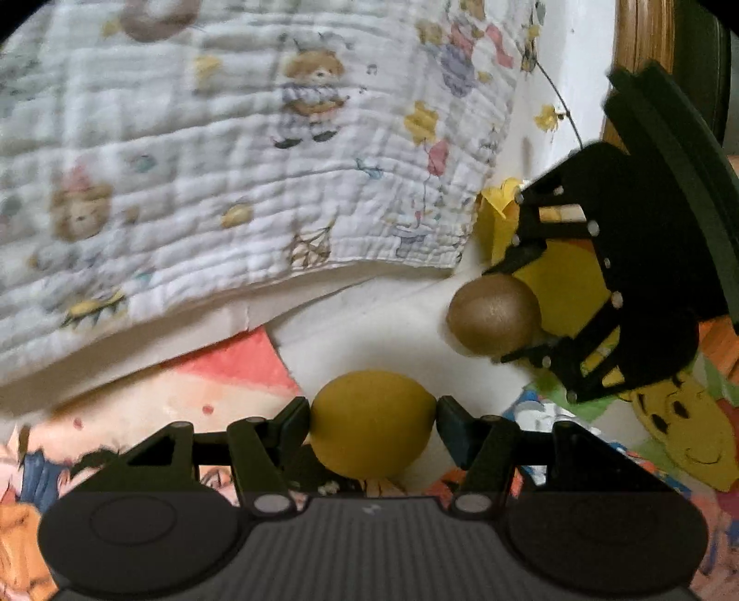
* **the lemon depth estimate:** 13.9 cm
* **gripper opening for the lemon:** 5.5 cm
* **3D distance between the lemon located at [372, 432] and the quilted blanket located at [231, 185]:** 13.1 cm
